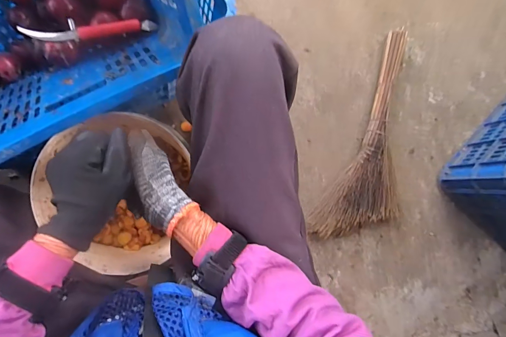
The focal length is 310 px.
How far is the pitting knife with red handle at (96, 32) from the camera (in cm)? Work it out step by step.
Edges: (19, 32), (157, 25)
True size: about 21.6 cm
Size in pixels = sqrt((157 - 19)^2 + (32 - 25)^2) = 138 px
Distance from the camera = focal length * true size / size in pixels = 310 * 21.6 / 138 = 48.5 cm
